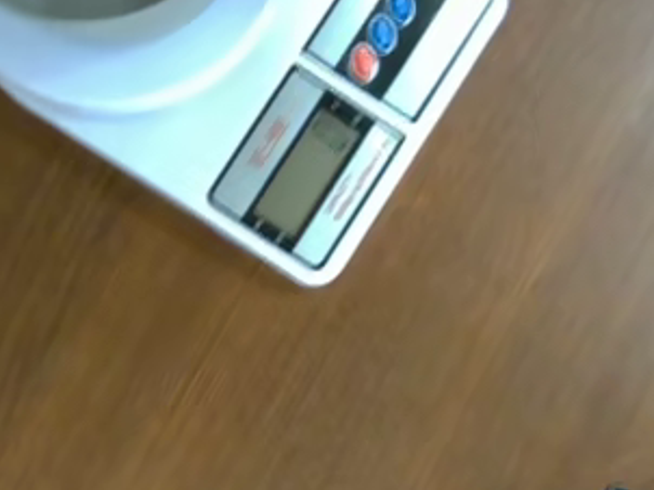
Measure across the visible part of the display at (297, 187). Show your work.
Real size ≈ 5.1 cm
Endpoints: (274, 224), (341, 120)
Size in pixels = √((341 − 274)² + (224 − 120)²) = 124 px
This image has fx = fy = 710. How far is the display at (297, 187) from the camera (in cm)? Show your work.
Depth = focal length × real size / size in pixels = 710 × 5.1 / 124 = 29.2 cm
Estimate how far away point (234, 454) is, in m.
0.297
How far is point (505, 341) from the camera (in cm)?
29.4
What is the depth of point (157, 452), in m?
0.299
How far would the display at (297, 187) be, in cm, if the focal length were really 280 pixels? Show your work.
Depth = focal length × real size / size in pixels = 280 × 5.1 / 124 = 11.5 cm
